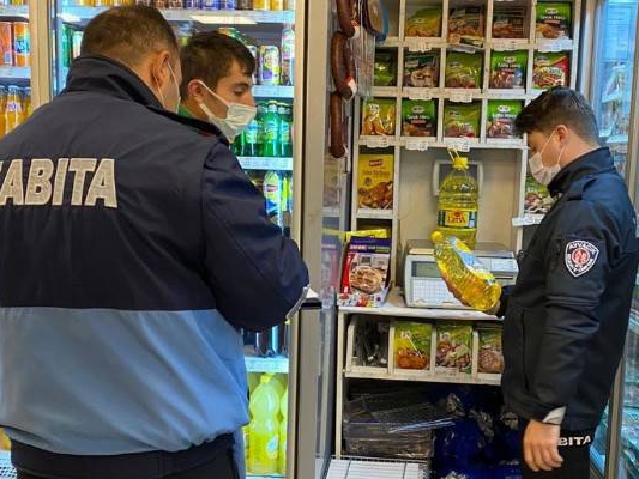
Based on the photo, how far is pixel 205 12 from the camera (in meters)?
2.47

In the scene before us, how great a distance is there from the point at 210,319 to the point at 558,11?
106 inches

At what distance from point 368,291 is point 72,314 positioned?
197cm

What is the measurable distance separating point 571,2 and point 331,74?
1.59 meters

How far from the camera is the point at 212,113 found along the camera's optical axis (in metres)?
2.21

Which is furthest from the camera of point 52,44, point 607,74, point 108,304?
point 607,74

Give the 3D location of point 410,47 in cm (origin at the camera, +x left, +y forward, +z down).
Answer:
(-46, 335, -98)

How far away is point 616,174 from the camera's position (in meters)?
2.12

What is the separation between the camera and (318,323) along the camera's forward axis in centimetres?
251

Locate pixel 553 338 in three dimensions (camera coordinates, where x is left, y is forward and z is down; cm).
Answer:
(-68, 190, 29)

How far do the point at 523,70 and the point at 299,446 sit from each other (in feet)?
7.13

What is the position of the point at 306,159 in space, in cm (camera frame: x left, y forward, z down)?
(5, 244, -29)

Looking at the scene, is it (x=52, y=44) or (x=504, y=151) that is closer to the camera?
(x=52, y=44)

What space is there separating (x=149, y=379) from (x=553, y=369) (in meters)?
1.16

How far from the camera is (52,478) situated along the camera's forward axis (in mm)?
1472

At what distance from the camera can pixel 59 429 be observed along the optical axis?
141 centimetres

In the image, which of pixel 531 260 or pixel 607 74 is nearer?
pixel 531 260

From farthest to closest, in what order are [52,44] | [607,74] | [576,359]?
1. [607,74]
2. [52,44]
3. [576,359]

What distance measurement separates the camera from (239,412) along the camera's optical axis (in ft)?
5.03

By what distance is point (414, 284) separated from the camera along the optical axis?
10.4 feet

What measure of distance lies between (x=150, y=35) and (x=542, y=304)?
1397 millimetres

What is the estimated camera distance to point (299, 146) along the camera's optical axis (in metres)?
2.42

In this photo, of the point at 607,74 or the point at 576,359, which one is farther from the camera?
the point at 607,74
